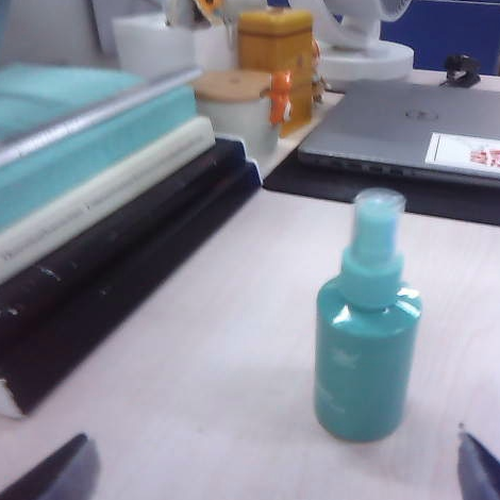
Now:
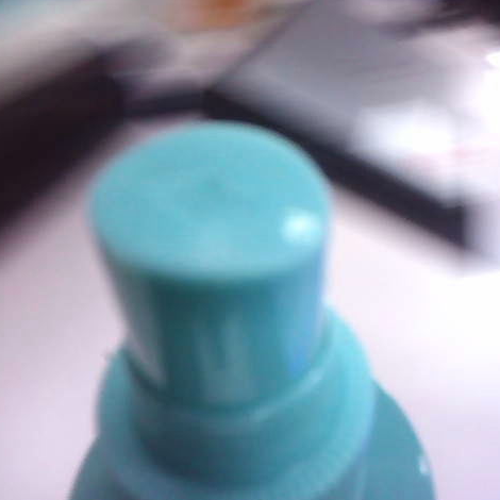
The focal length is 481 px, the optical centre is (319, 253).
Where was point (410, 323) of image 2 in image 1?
[465, 280]
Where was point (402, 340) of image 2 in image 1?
[461, 291]
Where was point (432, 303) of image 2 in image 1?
[483, 264]
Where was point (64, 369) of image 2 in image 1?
[204, 343]
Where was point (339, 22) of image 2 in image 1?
[356, 112]
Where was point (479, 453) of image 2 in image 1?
out of view
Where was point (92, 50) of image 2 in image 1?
[184, 160]
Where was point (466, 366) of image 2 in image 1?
out of view
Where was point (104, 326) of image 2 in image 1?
[226, 317]
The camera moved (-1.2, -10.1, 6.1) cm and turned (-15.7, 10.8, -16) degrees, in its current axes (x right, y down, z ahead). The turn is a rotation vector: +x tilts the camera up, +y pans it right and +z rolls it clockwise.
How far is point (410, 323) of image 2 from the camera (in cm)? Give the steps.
In image 1: (465, 280)
Lens distortion: small
Corrected for the turn = (465, 280) rotated by (15.7, -10.8, 16) degrees = (378, 176)
Shift in y = 176 − 323 = -147 px
Pixels from centre = 176 − 253 = -77 px
Depth = (focal length × move down − pixels from centre × move ahead) ÷ shift = (481 × (-10.1) − (-77) × 6.1) ÷ (-147) = (-4858.1 − (-469.7)) ÷ (-147) = -4388.4 ÷ (-147) = 29.9 cm
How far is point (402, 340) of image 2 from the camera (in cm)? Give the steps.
In image 1: (461, 291)
Lens distortion: small
Corrected for the turn = (461, 291) rotated by (15.7, -10.8, 16) degrees = (371, 185)
Shift in y = 185 − 340 = -155 px
Pixels from centre = 185 − 253 = -68 px
Depth = (focal length × move down − pixels from centre × move ahead) ÷ shift = (481 × (-10.1) − (-68) × 6.1) ÷ (-155) = (-4858.1 − (-414.8)) ÷ (-155) = -4443.3 ÷ (-155) = 28.7 cm
